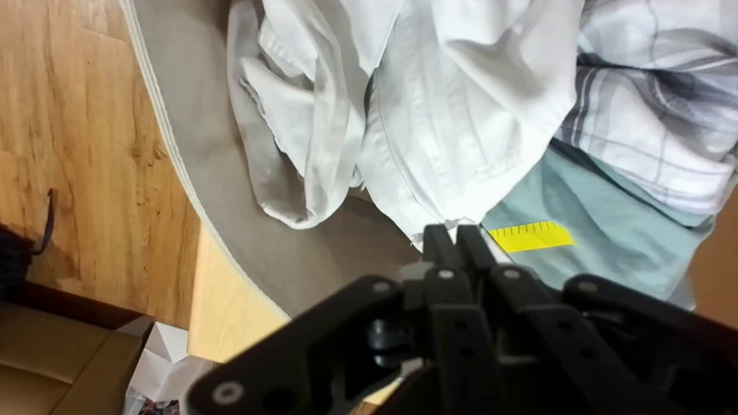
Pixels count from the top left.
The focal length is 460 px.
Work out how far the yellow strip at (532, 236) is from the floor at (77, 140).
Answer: 134.6cm
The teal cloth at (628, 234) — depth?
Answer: 28.3cm
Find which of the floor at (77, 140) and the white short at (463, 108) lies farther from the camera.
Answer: the floor
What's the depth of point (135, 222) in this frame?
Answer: 143.0cm
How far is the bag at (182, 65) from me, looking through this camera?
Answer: 27.3cm
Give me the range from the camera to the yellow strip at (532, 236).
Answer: 32.8cm
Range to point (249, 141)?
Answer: 32.8cm
